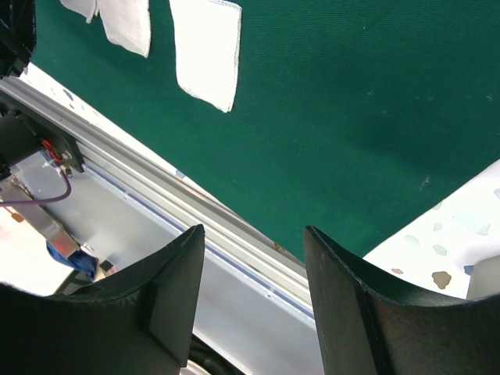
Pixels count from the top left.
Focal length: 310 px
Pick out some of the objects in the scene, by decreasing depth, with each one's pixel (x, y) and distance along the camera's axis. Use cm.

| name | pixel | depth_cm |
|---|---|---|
| white cloth | [126, 23] | 21.2 |
| white cloth | [207, 32] | 18.1 |
| dark green cloth | [351, 120] | 16.6 |

